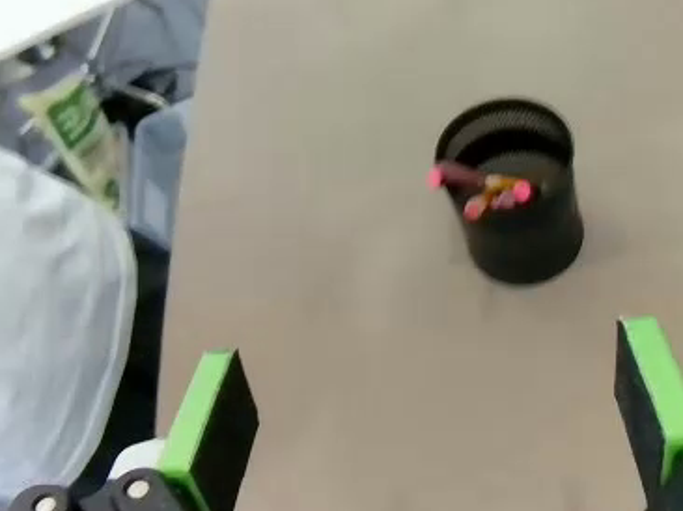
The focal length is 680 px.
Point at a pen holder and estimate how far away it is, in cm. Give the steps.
Location: (515, 138)
Edge pixels: (488, 103), (547, 279)
Span in the image = √((547 − 488)² + (279 − 103)²) = 186 px
Real span ≈ 12.1 cm
Depth = focal length × real span / span in the image = 680 × 12.1 / 186 = 44.2 cm
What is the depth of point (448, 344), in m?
0.436
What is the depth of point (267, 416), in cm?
43.5
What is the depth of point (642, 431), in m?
0.116
